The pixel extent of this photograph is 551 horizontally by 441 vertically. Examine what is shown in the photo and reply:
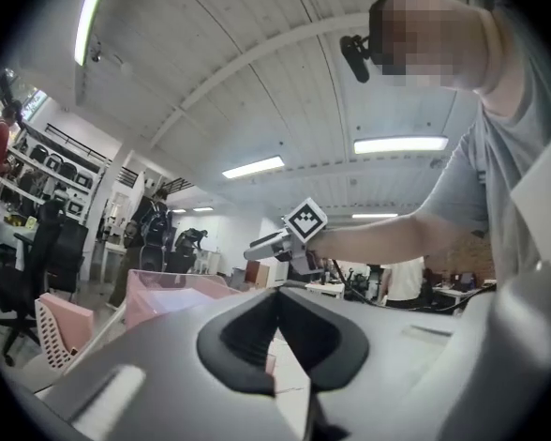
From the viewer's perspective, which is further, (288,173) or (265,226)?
(265,226)

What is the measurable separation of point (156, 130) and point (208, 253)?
11.830 ft

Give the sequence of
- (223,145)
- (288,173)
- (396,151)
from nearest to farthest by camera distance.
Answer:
(396,151), (223,145), (288,173)

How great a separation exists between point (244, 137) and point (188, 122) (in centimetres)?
92.5

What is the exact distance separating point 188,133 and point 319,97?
2105 millimetres

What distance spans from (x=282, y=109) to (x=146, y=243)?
7.578 ft

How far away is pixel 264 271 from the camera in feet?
12.96

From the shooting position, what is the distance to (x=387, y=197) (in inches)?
119.02

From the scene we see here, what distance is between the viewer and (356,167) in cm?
213.0

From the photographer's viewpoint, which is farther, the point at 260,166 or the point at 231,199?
the point at 231,199

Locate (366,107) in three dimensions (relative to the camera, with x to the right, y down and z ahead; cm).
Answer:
(107.4, -133.7, 123.0)

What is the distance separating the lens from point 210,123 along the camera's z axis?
179.1cm

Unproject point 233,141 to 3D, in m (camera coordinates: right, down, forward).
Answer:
(-0.700, -1.328, 2.148)

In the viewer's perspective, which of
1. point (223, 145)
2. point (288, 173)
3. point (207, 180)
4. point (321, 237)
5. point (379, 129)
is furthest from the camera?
point (207, 180)

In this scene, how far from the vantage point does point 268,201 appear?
438.4 cm

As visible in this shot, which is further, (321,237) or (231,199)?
(231,199)

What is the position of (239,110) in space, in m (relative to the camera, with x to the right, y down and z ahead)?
(-0.480, -1.458, 1.571)

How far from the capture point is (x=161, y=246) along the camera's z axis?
1.49 m

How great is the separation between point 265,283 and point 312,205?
4139 mm

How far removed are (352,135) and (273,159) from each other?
1.20m

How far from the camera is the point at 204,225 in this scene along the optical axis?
509.6 centimetres

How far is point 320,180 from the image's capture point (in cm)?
292.6

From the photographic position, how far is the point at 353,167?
2.16 m
